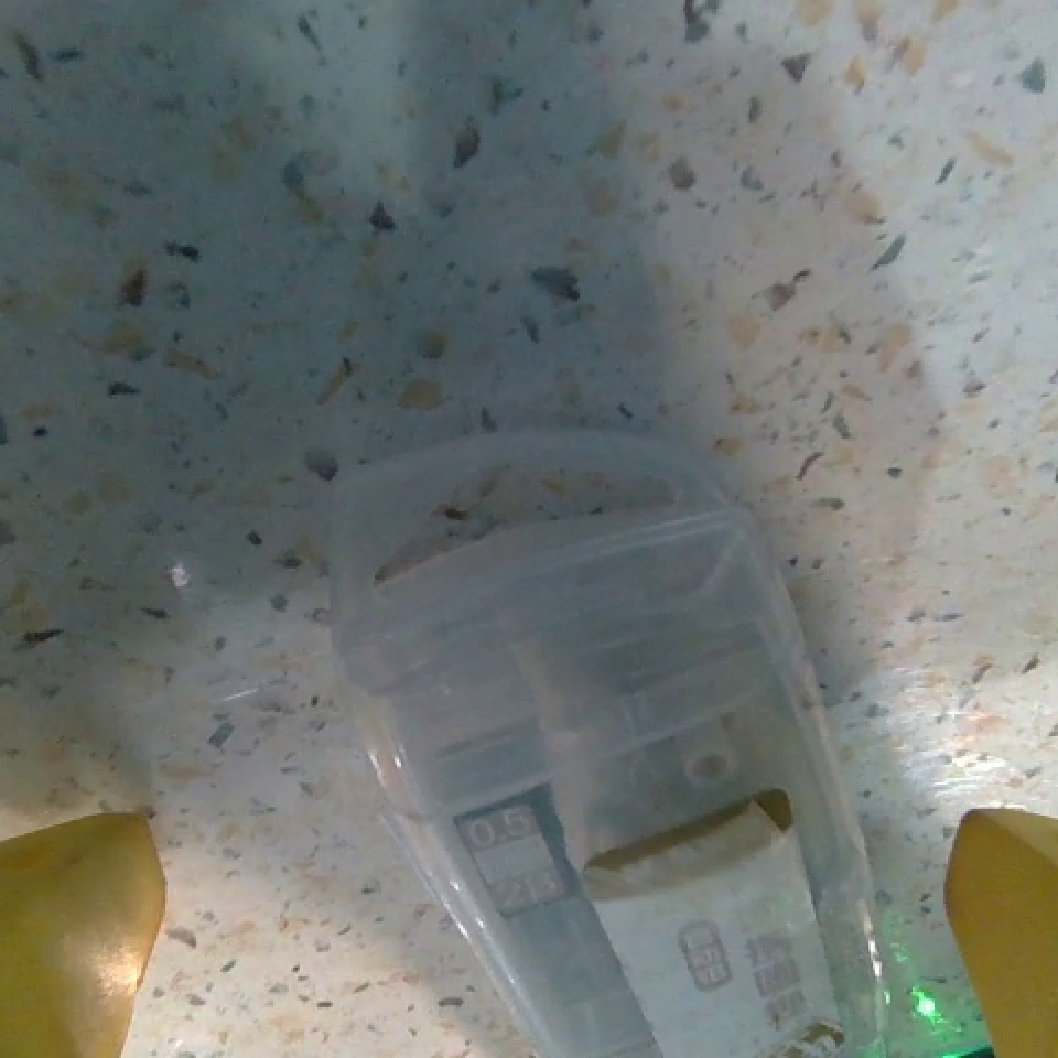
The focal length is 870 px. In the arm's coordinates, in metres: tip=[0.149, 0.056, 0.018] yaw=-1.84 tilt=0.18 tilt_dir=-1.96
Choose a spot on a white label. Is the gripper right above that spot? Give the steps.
White label: pixel (715, 951)
Spot straight below the gripper: (553, 858)
Error right in the picture ≈ 0.017 m
Error up in the picture ≈ -0.011 m
Picture right, in the arm's axes = (cos(yaw), sin(yaw)) = (cos(-1.84), sin(-1.84)) = (-0.266, -0.964)
Picture up, in the arm's axes = (-sin(yaw), cos(yaw)) = (0.964, -0.266)
Move = error right · picture right + error up · picture up = 0.017 · (-0.266, -0.964) + (-0.011) · (0.964, -0.266) = (-0.015, -0.013) m
New position = tip + move = (0.149, 0.056) + (-0.015, -0.013) = (0.134, 0.043) m
Distance to move = √((-0.015)² + (-0.013)²) = 0.01985 m
Lined up (within 0.02 m)? 0.01985 < 0.02, so yes
